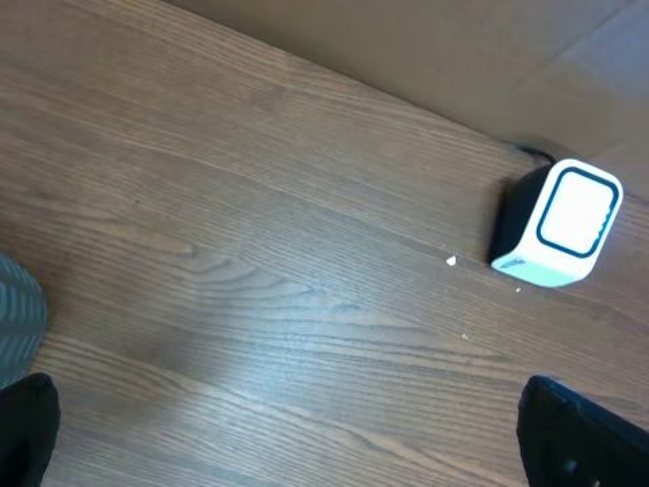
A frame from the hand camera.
(1) I want the one farther from the camera, the spot at pixel x=454, y=341 or the spot at pixel x=538, y=466.
Solution: Comparing the spot at pixel x=454, y=341 with the spot at pixel x=538, y=466, the object at greater depth is the spot at pixel x=454, y=341.
(2) What's the depth of the spot at pixel x=314, y=176 in this frame (centimetres)?
Solution: The spot at pixel x=314, y=176 sits 49.0 cm from the camera.
(3) What's the depth of the spot at pixel x=394, y=420 in this frame (centimetres)?
Solution: Looking through the camera, the spot at pixel x=394, y=420 is about 46.3 cm away.
(4) Estimate how far from the lens the spot at pixel x=457, y=157 is. Measure in centimetres.
Solution: The camera sees the spot at pixel x=457, y=157 at a depth of 54.7 cm.
(5) Which is more close to camera, the spot at pixel x=199, y=336 or the spot at pixel x=469, y=353?
Solution: Of the spot at pixel x=199, y=336 and the spot at pixel x=469, y=353, the shallower in depth is the spot at pixel x=199, y=336.
(6) Report the point-to-point distance between the spot at pixel x=394, y=420 and the spot at pixel x=314, y=176. Measure in centimetres.
Solution: The vector from the spot at pixel x=394, y=420 to the spot at pixel x=314, y=176 has a length of 27.2 cm.
